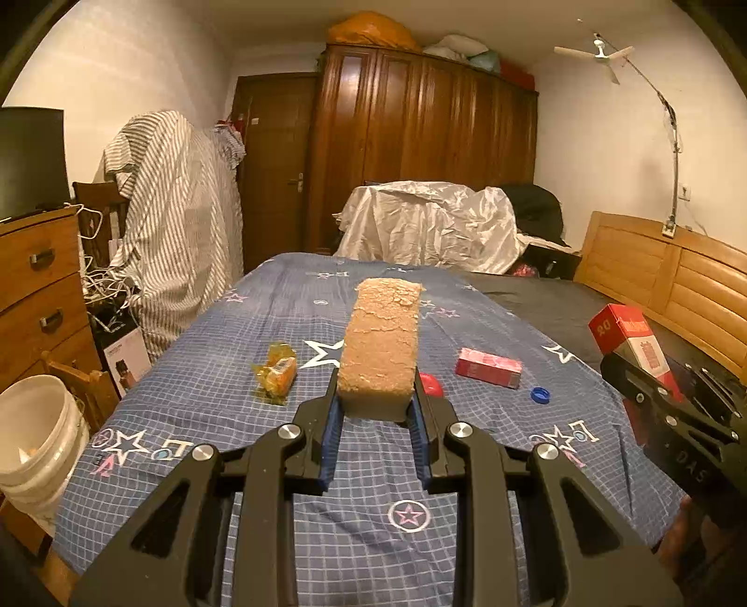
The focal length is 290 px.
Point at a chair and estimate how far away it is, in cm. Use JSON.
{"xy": [176, 224], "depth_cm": 107.5}
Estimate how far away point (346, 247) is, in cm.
159.0
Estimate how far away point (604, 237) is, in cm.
134.0
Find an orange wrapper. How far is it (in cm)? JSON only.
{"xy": [276, 373], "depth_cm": 37.7}
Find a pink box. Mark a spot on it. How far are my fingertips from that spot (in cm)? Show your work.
Where the fingertips would meet: pixel (376, 385), depth ≈ 13.1 cm
Pink box: pixel (488, 367), depth ≈ 50.3 cm
Forward = object depth − fingertip depth = 50.3 − 13.1 = 37.2 cm
Right of the fingertips ≈ 20.9 cm
Down from the fingertips ≈ 7.0 cm
Straight-line distance = √(forward² + right² + down²) = √(37.2² + 20.9² + 7.0²) = 43.2 cm
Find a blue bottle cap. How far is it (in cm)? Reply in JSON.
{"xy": [539, 396], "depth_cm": 45.2}
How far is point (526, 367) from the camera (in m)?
0.570
